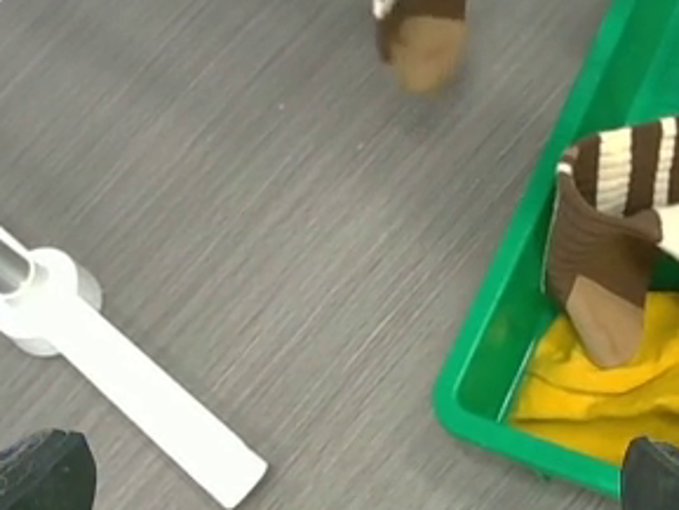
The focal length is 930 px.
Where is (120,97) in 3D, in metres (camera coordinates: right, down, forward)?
(-0.142, -0.101, 0.620)

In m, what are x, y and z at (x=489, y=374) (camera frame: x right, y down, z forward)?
(0.067, 0.053, 0.404)

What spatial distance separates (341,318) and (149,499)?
0.455ft

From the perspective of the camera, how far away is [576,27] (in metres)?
0.53

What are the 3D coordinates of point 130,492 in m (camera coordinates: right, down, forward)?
(-0.111, 0.126, 0.483)

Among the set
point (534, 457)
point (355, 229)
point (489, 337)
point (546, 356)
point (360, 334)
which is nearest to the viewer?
point (534, 457)

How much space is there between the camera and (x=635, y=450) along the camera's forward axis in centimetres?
14.1

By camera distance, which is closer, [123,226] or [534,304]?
[534,304]

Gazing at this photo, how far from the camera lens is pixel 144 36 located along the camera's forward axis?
0.64 m

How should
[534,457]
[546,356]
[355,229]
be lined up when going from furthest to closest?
1. [355,229]
2. [546,356]
3. [534,457]

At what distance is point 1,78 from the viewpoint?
2.190 ft

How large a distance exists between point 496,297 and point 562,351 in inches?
1.98

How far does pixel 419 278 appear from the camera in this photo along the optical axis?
48.6 centimetres

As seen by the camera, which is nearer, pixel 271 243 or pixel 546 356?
pixel 546 356

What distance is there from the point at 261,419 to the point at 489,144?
193 mm

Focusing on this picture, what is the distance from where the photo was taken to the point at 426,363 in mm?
462

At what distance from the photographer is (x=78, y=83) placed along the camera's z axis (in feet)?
2.10

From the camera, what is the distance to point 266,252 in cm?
52.5

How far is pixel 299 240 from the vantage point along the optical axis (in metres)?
0.52

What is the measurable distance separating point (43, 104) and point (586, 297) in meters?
0.41

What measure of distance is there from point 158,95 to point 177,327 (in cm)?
17.0

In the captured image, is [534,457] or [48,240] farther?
[48,240]

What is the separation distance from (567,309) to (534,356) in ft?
0.11
